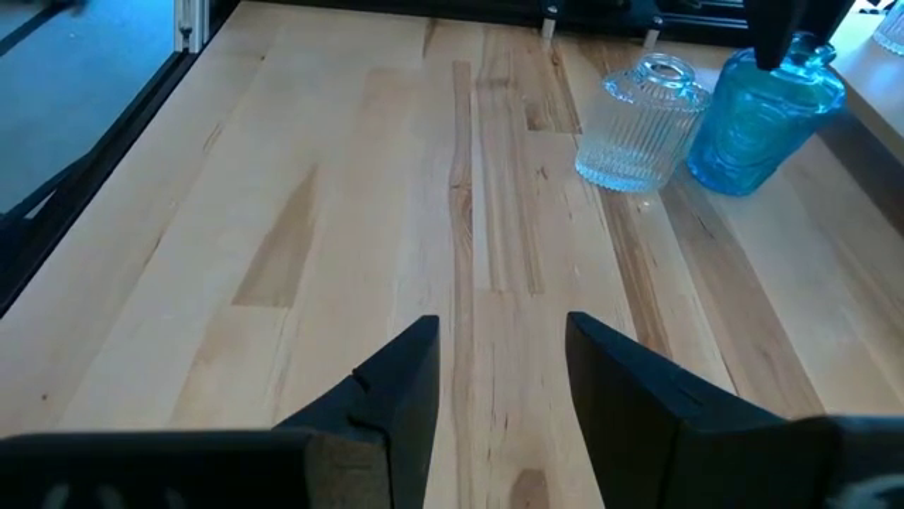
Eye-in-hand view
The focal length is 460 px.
the blue vase width estimate: 6.9cm
